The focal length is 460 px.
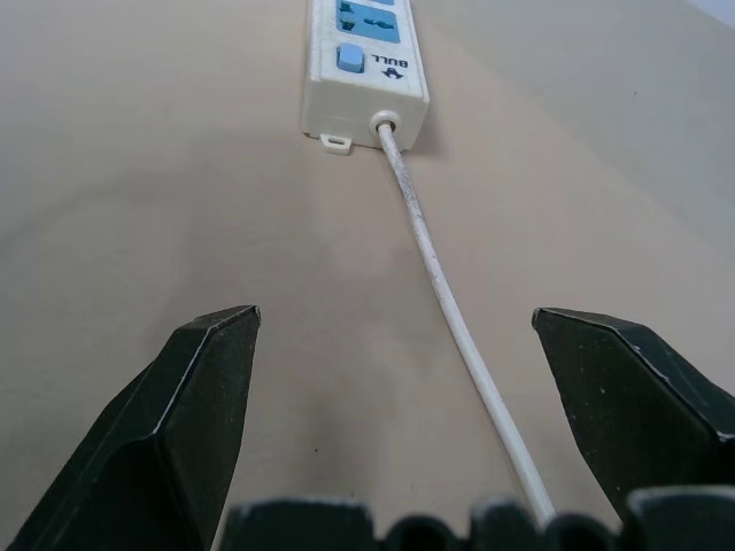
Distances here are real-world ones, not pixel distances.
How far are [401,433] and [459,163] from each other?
14.6 cm

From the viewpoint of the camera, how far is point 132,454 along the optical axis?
0.06m

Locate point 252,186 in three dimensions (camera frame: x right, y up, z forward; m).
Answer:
(-0.048, 0.039, 0.199)

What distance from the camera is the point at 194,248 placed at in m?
0.17

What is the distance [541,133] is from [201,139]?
19.8 cm

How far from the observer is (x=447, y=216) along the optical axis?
0.710ft

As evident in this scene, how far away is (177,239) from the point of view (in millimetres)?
173

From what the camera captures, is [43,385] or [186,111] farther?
[186,111]

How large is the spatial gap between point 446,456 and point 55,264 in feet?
0.49

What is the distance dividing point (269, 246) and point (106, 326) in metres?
0.07

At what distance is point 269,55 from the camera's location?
0.25m

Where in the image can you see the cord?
[448, 301]

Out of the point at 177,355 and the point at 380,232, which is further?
the point at 380,232

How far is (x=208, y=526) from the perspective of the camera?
69 mm

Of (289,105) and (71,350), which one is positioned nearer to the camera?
(71,350)

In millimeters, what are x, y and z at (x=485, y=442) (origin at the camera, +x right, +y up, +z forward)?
(44, -60, 162)

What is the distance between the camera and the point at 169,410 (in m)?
0.06

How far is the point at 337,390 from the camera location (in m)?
0.16
